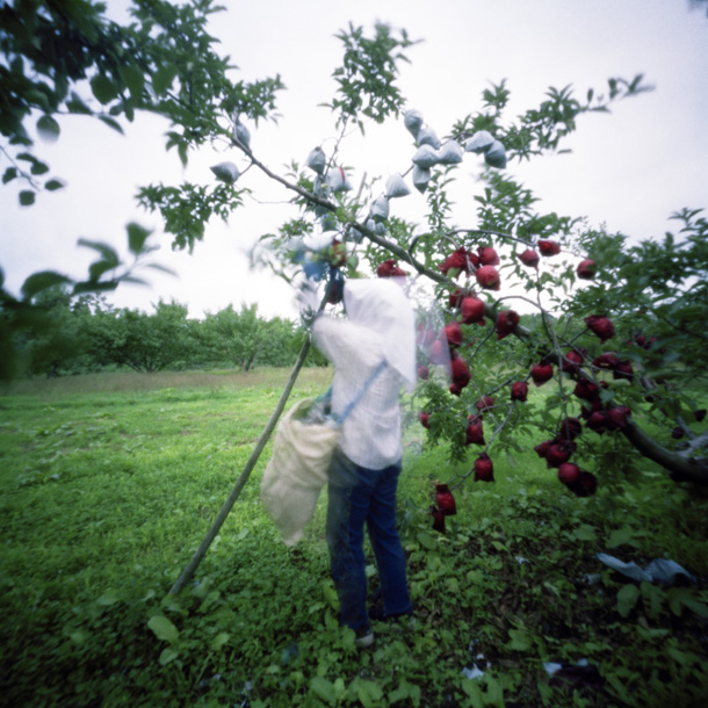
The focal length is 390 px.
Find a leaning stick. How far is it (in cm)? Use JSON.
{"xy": [241, 475], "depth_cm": 181.1}
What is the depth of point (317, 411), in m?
1.714
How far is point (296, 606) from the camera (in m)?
1.916
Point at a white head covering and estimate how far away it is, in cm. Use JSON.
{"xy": [385, 320], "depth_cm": 158.6}
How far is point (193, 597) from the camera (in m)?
1.920
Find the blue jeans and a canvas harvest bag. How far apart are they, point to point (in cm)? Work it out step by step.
Blue jeans: at (348, 539), depth ≈ 169.6 cm
Canvas harvest bag: at (302, 463), depth ≈ 158.4 cm
Offset across the image ≈ 40.7 cm
Depth offset = 169.6 - 158.4 = 11.2 cm
Straight-line distance = sqrt(offset across the image^2 + depth offset^2) = sqrt(40.7^2 + 11.2^2) = 42.2 cm
